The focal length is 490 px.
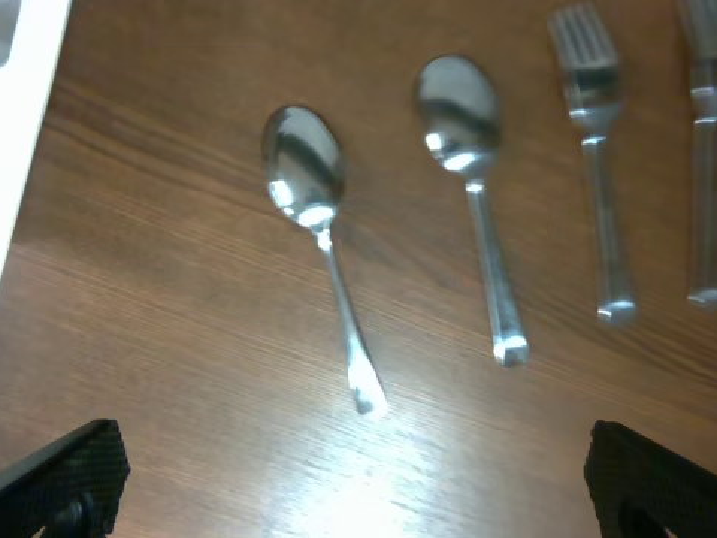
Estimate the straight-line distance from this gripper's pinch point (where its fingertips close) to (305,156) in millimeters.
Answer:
201

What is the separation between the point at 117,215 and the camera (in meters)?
0.268

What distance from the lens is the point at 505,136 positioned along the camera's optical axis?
0.277 metres

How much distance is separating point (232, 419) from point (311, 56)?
0.220m

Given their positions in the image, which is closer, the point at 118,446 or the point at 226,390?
the point at 118,446

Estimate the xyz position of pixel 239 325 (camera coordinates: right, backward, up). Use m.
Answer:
(-0.071, -0.290, -0.033)

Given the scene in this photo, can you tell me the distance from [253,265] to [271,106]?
0.089 meters

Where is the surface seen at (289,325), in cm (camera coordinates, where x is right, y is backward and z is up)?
(-4.2, -29.3, -3.4)

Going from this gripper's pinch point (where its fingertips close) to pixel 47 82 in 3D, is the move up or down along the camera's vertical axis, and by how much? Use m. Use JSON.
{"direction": "up", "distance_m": 0.114}

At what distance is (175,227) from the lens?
0.273m

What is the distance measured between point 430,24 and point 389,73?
0.111 feet

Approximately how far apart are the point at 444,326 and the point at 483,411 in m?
0.067

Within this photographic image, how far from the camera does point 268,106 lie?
0.859 ft

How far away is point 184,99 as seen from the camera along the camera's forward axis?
0.257 metres

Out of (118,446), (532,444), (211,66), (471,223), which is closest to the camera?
(118,446)

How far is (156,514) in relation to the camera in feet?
1.036

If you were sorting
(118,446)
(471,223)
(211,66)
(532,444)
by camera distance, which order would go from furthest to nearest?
(532,444), (471,223), (211,66), (118,446)

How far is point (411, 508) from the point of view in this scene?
1.088 ft

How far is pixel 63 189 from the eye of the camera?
262 mm

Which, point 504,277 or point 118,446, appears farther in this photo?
point 504,277

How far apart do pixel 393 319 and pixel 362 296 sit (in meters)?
0.024

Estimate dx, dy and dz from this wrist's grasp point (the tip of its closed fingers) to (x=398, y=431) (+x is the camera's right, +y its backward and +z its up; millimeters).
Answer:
(27, -222, -71)

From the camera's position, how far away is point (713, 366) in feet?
1.071

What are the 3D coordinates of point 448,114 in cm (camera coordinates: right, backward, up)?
(5.0, -27.1, 8.6)

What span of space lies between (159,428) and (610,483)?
28.0 cm

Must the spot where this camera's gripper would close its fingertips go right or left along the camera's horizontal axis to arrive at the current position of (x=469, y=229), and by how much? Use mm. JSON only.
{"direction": "right", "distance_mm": 67}

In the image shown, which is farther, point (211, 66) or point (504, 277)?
point (504, 277)
